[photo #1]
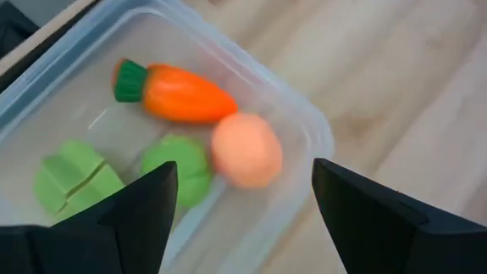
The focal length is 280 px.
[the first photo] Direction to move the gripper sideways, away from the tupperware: right.
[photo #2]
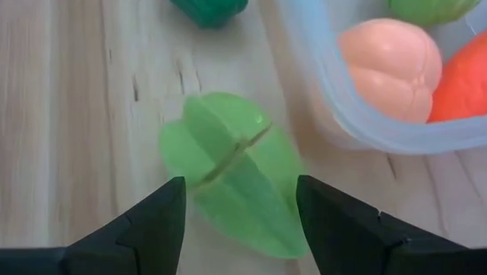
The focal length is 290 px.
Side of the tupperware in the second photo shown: right.
